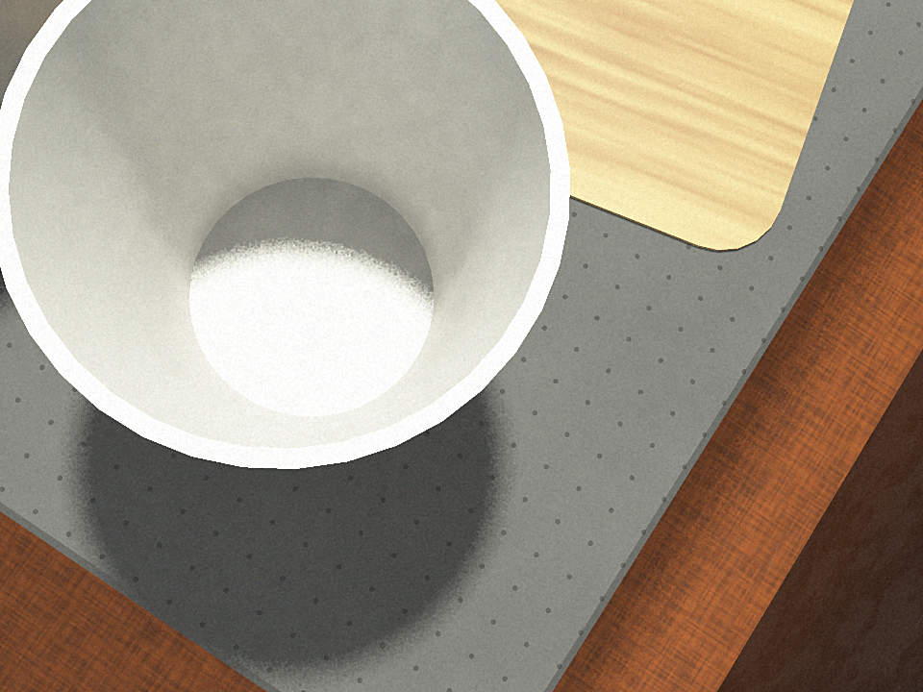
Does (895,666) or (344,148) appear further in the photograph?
(895,666)

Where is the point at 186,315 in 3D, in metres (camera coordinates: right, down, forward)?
(-0.061, -0.007, 0.277)

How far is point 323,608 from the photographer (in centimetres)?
27.8

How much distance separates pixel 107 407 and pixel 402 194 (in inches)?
4.40

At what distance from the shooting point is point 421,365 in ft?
0.865

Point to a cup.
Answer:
(280, 215)

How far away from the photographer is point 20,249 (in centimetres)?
18.6

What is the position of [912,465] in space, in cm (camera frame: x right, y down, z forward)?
(38.0, 10.1, 104.8)

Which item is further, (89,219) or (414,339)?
(414,339)

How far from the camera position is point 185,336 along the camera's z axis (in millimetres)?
270

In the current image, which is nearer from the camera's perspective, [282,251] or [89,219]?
[89,219]

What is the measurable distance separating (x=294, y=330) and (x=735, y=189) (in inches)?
4.33

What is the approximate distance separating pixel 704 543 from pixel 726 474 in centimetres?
6.9

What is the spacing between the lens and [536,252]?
0.640ft

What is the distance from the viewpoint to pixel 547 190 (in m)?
0.194

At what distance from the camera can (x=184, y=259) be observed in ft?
0.904

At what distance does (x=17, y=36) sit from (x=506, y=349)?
12.9cm

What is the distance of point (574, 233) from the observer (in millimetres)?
295
